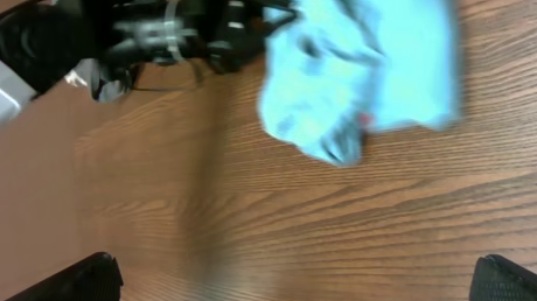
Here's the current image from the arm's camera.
Query: Work out how far the blue cloth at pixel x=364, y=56 is from the camera's viewpoint. Give it in metres.
Result: Approx. 0.293 m.
Query: Find the gripper-frame vertical offset from the pointing axis to the blue cloth. Give it in metres.
Result: 0.005 m up.
Query: distance left right from fingers to the blue cloth? Give it in metres.
Result: 0.052 m right.
